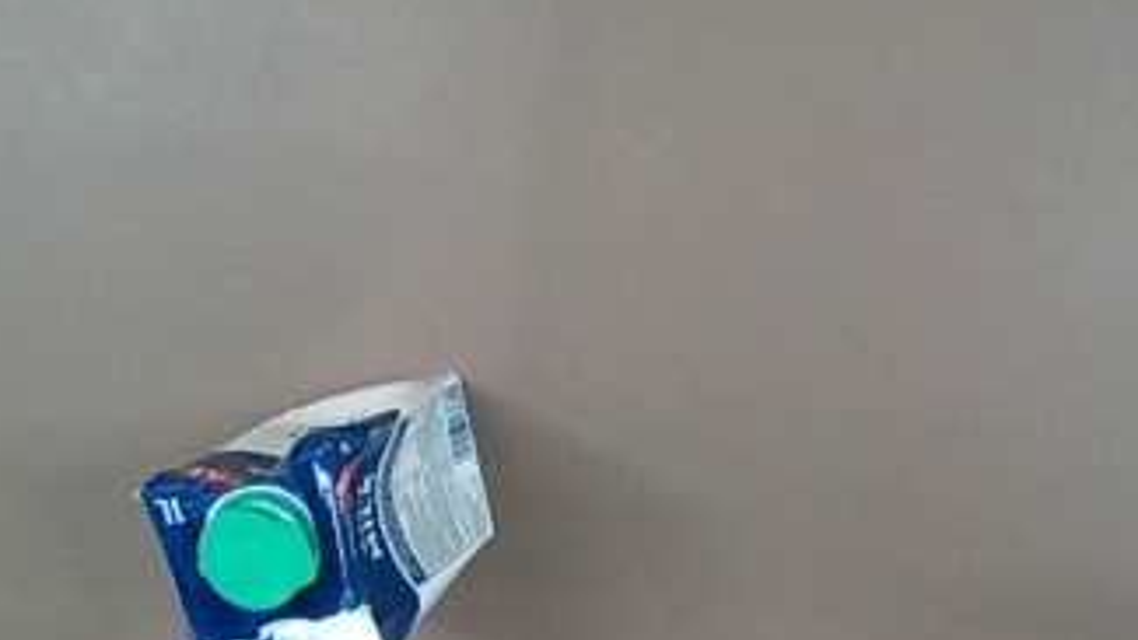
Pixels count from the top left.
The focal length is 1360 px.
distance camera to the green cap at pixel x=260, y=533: 15in
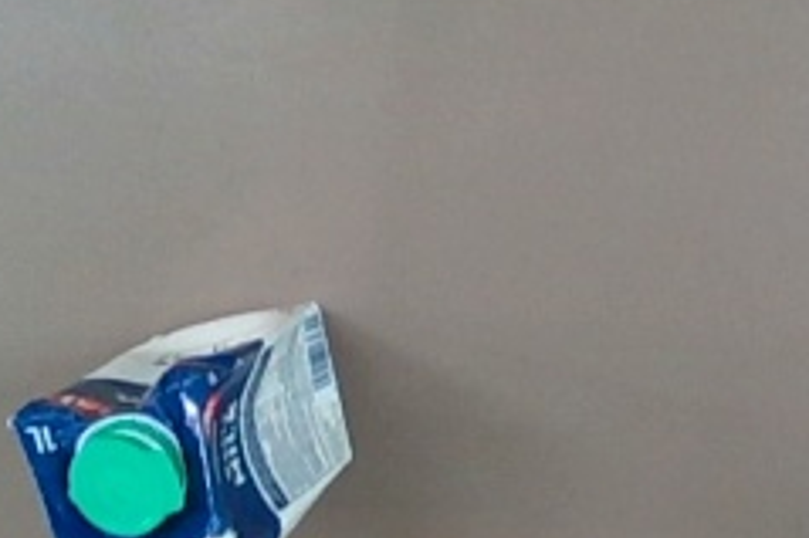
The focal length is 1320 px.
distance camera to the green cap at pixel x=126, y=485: 15in
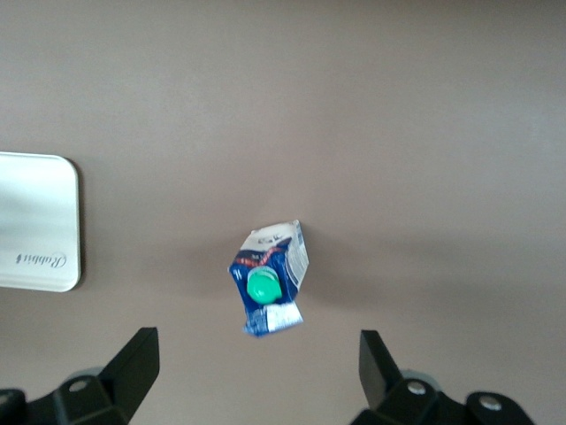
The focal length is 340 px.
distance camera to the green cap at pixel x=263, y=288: 13in
